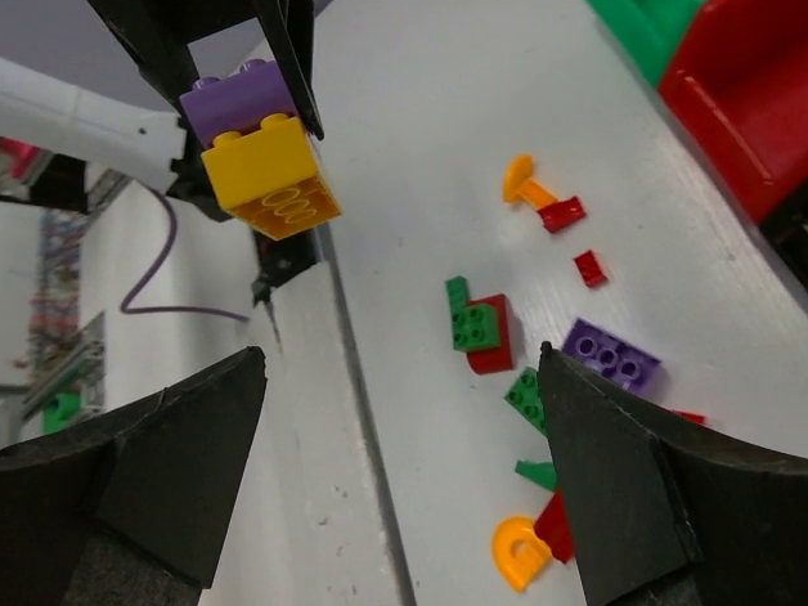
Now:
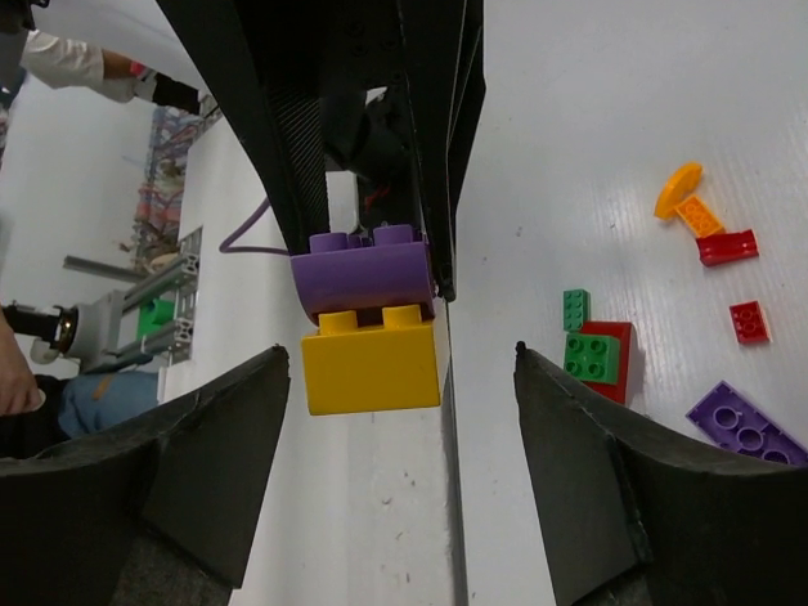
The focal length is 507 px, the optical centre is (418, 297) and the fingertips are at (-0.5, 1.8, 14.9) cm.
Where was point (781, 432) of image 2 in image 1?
[628, 345]
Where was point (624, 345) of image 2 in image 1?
[501, 312]
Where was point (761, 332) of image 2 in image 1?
[600, 273]
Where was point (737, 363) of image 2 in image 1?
[589, 303]
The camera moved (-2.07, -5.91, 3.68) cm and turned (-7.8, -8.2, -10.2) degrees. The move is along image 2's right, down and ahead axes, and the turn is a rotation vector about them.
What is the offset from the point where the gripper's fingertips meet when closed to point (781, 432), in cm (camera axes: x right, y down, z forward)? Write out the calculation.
Same point in image 1: (628, 345)
Lens distortion: small
With the camera's turn undone = (628, 345) rotated by (7.8, 8.2, 10.2) degrees = (710, 322)
Parallax in y = 322 - 432 = -110 px
Pixels from centre = 322 - 297 = 25 px
Depth = (focal length × move down - pixels from centre × move ahead) / parallax = (507 × (-5.91) - 25 × 3.68) / (-110) = (-2996.37 - 92) / (-110) = -3088.37 / (-110) = 28.1 cm
Right of the camera ≈ 20.5 cm
Down from the camera ≈ 7.6 cm
Offset = (right, down, depth) - fingertips = (20.5, 7.6, 28.1) - (-0.5, 1.8, 14.9) = (21.0, 5.8, 13.2) cm
Is that point where the fingertips would close? no
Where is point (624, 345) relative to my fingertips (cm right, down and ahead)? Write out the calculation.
Same point in image 1: (501, 312)
Lens distortion: small
With the camera's turn undone = (501, 312) rotated by (7.8, 8.2, 10.2) degrees = (580, 264)
Parallax in y = 264 - 345 = -81 px
Pixels from centre = 264 - 297 = -33 px
Depth = (focal length × move down - pixels from centre × move ahead) / parallax = (507 × (-5.91) - (-33) × 3.68) / (-81) = (-2996.37 - (-121.44)) / (-81) = -2874.93 / (-81) = 35.5 cm
Right of the camera = (x - centre x) × depth / focal length = (624 - 418) × 35.5 / 507 = 14.4 cm
Down from the camera = (y - centre y) × depth / focal length = (345 - 297) × 35.5 / 507 = 3.4 cm
Offset = (right, down, depth) - fingertips = (14.4, 3.4, 35.5) - (-0.5, 1.8, 14.9) = (14.9, 1.6, 20.6) cm
Is that point where the fingertips would close? no
